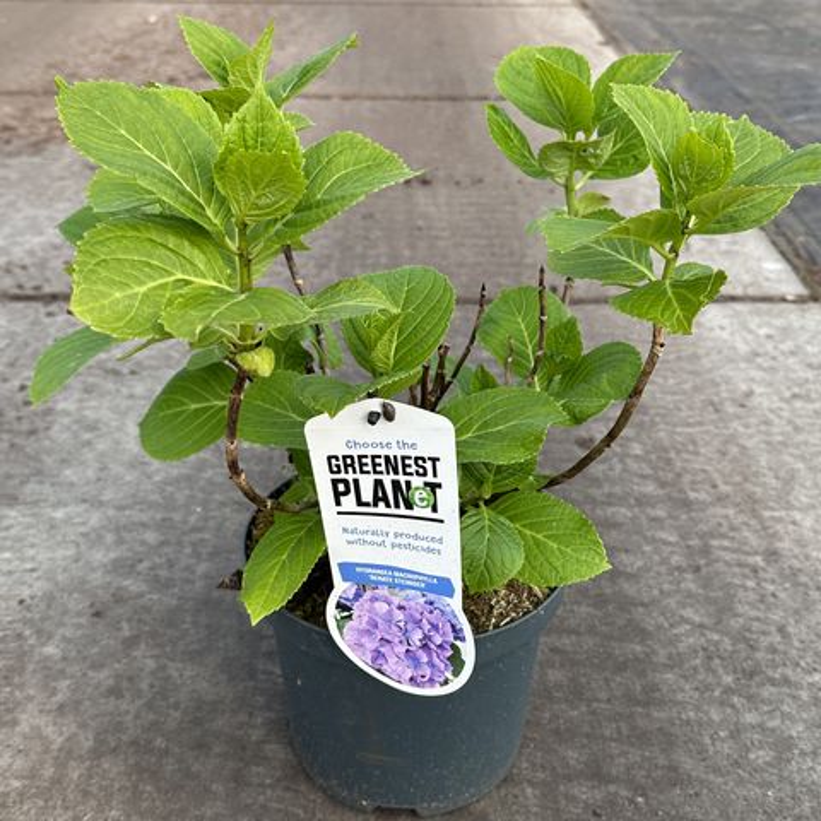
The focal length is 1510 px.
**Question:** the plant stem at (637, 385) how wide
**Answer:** 0.7 cm.

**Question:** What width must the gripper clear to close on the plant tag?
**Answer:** 8.3 cm.

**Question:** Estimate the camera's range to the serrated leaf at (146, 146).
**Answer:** 82.7 cm.

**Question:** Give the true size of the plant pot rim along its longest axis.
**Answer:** 20.2 cm.

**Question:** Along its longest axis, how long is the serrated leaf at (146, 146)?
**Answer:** 10.9 cm.

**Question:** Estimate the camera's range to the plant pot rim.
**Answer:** 101.4 cm.

